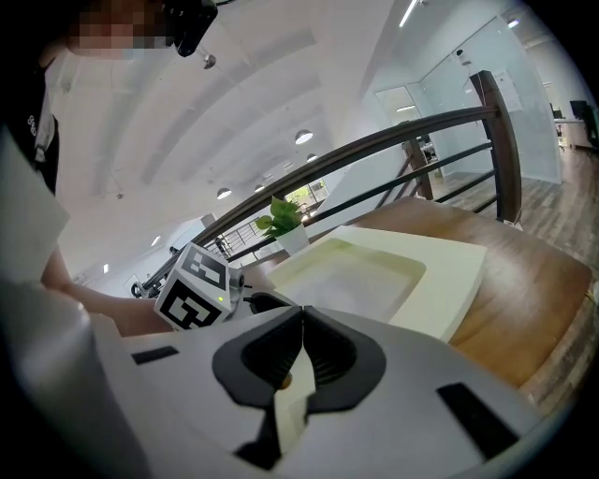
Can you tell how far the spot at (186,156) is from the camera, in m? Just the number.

2.891

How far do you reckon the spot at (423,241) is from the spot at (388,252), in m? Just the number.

0.049

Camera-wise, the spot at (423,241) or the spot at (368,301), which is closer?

spot at (423,241)

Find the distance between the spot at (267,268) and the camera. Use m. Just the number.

0.535

